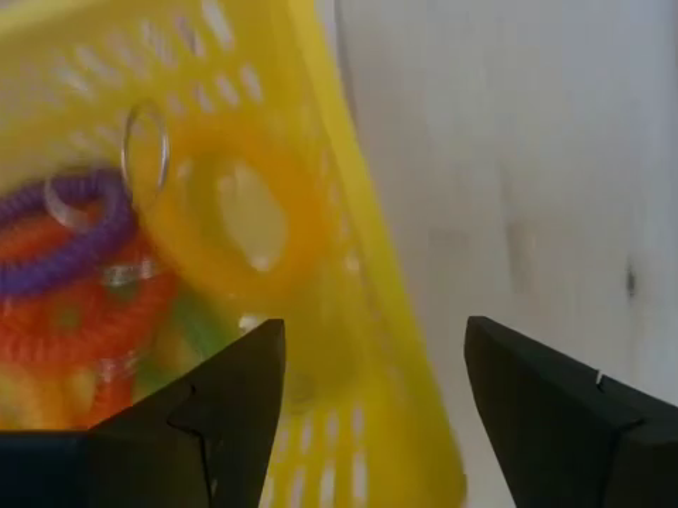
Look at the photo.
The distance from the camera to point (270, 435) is 91mm.
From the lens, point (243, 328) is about 138mm away.
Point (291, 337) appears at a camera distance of 135mm.
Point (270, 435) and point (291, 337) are 46mm apart.
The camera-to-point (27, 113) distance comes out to 142mm.
